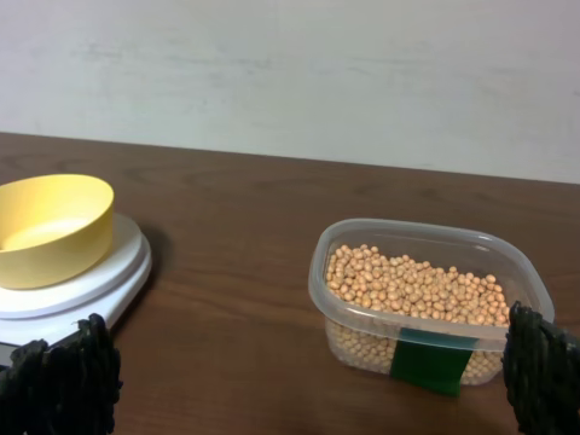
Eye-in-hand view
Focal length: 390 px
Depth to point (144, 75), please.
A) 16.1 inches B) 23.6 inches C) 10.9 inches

B

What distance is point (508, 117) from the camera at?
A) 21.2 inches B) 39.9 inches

A

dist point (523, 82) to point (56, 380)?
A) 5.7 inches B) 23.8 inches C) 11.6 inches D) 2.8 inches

B

